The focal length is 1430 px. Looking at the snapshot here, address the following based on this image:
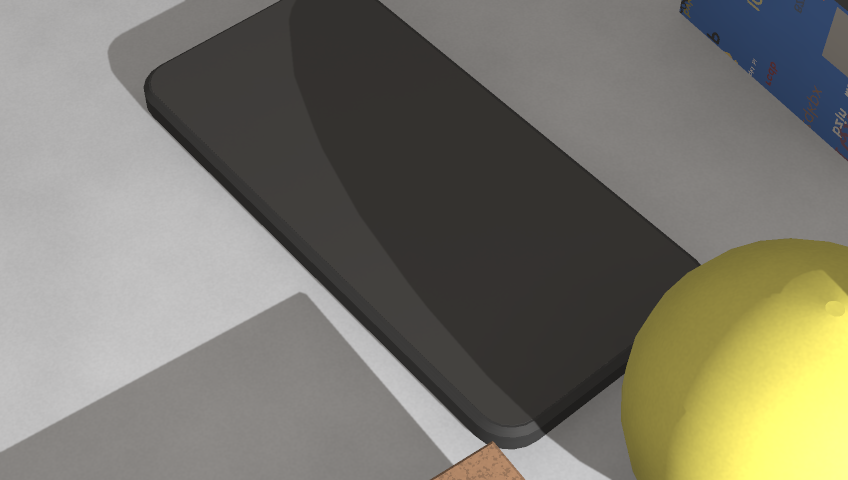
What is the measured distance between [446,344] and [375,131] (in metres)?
0.07

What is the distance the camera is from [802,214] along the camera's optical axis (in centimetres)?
35.3

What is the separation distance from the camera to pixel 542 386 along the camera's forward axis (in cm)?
31.1

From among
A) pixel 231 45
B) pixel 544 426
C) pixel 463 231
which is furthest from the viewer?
pixel 231 45

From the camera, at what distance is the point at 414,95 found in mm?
365

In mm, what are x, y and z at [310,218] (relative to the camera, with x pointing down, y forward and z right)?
(-5, 339, -27)

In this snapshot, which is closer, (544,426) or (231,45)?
(544,426)

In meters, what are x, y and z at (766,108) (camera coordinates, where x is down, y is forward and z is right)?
(-0.034, 0.375, 0.090)

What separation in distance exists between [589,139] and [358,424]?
4.04 inches

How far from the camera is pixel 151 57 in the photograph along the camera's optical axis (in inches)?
15.12

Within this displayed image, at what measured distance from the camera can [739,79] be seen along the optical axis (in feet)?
1.25

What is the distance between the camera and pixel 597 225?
0.34 meters

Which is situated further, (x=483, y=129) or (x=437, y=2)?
(x=437, y=2)

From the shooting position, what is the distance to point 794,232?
1.146ft

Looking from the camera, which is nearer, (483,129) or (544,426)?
(544,426)

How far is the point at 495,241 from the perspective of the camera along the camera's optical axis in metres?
0.34

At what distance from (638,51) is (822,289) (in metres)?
0.15

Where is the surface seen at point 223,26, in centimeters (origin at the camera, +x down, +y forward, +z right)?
(-5.8, 39.2, -5.5)

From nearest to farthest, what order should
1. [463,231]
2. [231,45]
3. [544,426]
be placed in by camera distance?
[544,426] → [463,231] → [231,45]

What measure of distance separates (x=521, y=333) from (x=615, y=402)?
0.03 m

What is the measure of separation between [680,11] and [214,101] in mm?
132

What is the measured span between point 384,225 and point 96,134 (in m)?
0.08

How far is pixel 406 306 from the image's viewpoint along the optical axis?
0.32m
